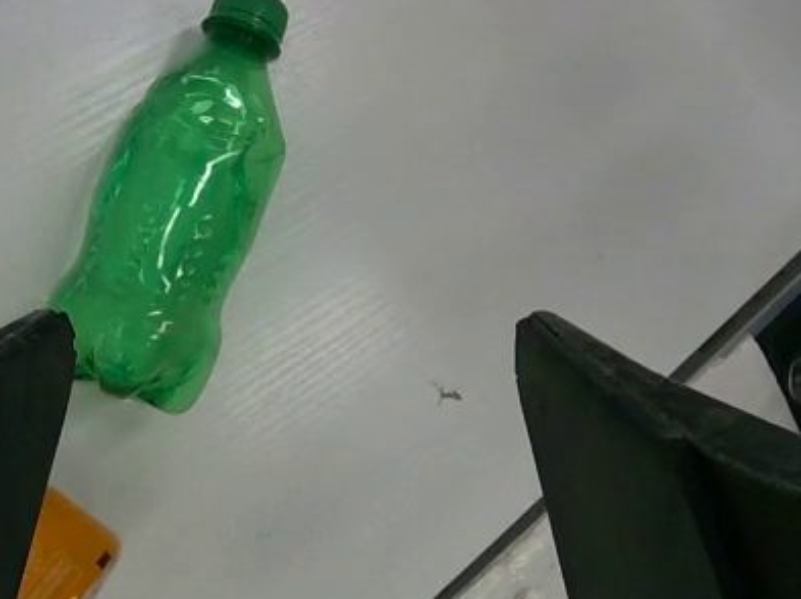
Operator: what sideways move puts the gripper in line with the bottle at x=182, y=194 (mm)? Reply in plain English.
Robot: Roughly 43 millimetres left for the bottle at x=182, y=194.
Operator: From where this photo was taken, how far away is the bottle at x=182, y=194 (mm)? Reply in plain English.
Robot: Approximately 272 millimetres.
